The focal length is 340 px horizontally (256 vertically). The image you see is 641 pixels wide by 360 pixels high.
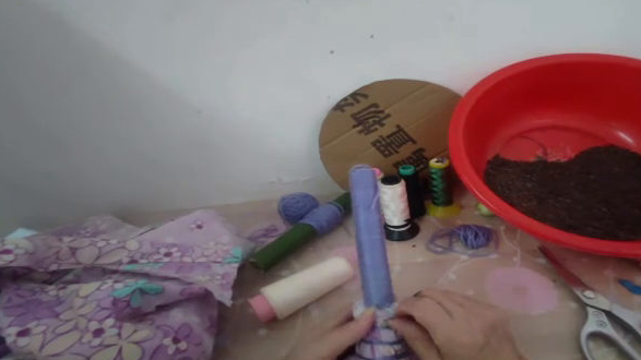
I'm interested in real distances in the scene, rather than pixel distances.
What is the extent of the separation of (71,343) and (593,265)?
535 mm

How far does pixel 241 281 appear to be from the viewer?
50.6cm

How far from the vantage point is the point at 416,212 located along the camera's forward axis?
1.847ft

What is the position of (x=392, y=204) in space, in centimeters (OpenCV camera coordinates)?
(10.8, 4.9, 49.3)

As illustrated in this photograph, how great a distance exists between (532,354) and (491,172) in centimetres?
32.9

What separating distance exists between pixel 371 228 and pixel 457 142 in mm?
223

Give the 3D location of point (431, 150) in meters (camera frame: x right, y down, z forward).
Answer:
(0.193, -0.066, 0.561)

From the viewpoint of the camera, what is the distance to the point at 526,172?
50.4 centimetres

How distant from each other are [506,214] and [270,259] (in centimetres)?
32.3

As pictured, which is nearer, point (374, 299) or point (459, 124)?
point (374, 299)

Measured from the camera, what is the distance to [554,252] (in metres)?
0.410

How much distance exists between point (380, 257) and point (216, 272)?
0.229 m

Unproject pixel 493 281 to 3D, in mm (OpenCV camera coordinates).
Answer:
(212, 166, 395)

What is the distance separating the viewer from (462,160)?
42.2 centimetres

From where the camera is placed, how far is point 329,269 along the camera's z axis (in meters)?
0.426

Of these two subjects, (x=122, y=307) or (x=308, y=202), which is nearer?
(x=122, y=307)

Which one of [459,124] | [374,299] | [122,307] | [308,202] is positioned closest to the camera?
[374,299]

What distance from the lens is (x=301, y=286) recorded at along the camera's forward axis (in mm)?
409

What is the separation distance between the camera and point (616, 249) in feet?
1.151

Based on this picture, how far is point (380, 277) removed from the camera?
30.4cm

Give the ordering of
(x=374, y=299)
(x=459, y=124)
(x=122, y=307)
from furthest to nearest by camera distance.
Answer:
1. (x=459, y=124)
2. (x=122, y=307)
3. (x=374, y=299)

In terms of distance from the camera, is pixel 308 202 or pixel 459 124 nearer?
pixel 459 124

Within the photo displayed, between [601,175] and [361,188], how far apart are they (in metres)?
0.421
